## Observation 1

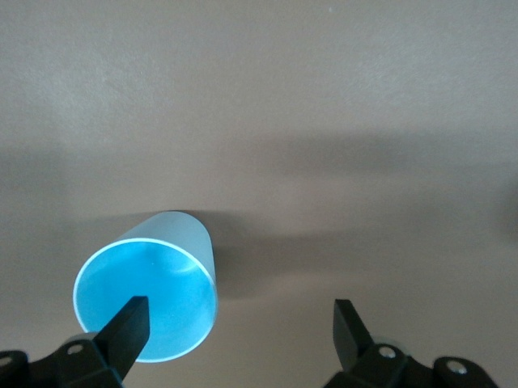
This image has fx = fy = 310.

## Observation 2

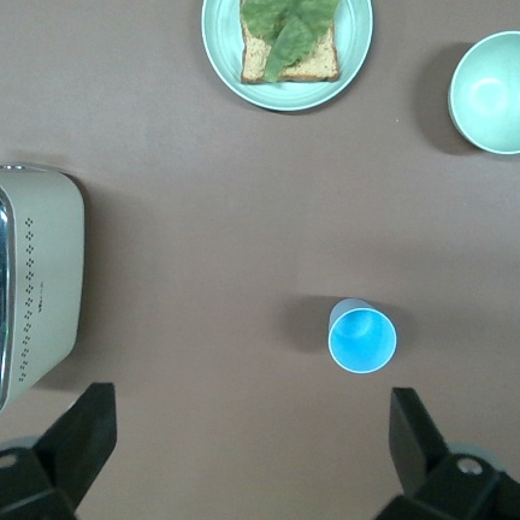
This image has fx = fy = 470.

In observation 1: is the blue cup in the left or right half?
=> left
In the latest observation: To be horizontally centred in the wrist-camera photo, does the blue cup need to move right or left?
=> left
